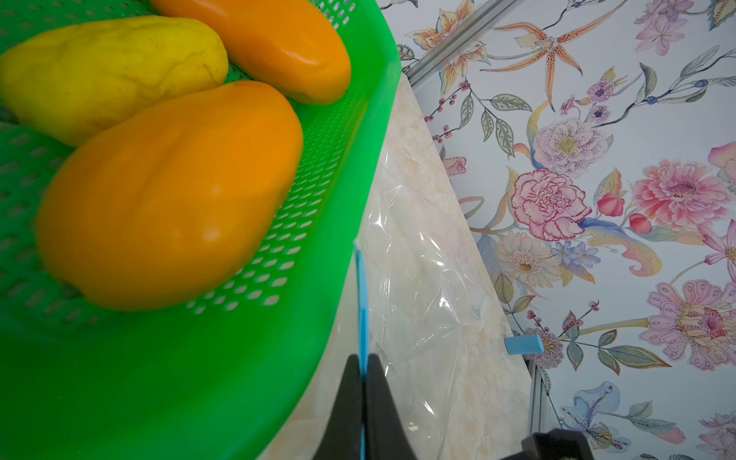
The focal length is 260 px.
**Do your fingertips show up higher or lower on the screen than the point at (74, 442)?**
higher

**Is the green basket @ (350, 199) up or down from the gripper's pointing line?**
up

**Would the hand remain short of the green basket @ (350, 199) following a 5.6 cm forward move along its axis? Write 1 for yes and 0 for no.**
0

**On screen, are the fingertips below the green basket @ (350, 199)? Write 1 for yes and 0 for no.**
1

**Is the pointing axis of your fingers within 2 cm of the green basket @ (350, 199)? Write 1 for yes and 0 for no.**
0

